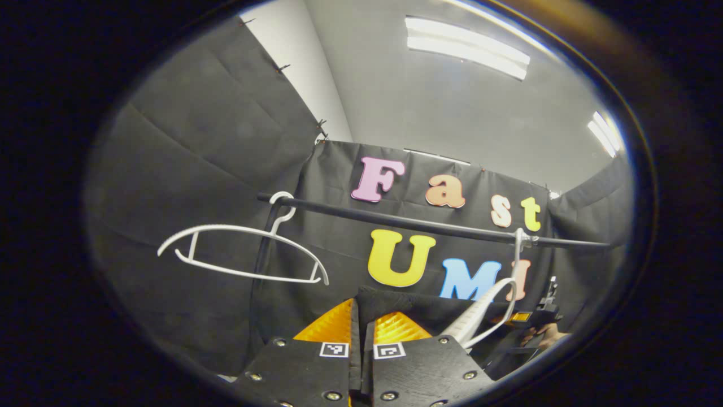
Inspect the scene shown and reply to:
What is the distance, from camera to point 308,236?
3.014 ft

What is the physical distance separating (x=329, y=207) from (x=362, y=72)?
230.3cm

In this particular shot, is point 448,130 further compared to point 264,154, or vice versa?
point 448,130

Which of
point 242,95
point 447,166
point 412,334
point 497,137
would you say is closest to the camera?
point 412,334

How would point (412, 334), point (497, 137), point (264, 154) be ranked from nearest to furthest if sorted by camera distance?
point (412, 334) < point (264, 154) < point (497, 137)

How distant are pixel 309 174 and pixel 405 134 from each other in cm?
185.4

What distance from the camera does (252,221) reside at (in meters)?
0.779

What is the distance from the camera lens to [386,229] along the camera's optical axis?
89.7 cm

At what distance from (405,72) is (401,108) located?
60.6 cm

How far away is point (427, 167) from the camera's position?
108.5 centimetres

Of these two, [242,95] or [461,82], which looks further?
[461,82]

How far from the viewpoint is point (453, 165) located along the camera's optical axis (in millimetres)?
1058

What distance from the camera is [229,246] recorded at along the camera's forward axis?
641 mm

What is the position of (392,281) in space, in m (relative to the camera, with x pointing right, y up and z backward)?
(0.143, -0.402, -0.761)

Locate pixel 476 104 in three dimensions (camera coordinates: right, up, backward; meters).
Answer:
(1.283, 1.280, -1.405)

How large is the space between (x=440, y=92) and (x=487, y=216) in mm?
1679

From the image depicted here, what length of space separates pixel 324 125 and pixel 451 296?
64.27 inches

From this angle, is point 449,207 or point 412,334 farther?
point 449,207

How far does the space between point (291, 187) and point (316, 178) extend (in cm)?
17.9

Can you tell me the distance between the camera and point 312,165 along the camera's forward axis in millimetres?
1202

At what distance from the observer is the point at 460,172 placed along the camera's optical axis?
102.1cm

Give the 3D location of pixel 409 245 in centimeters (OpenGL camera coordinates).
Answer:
(23.7, -22.1, -84.4)

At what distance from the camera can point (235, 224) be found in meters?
0.681
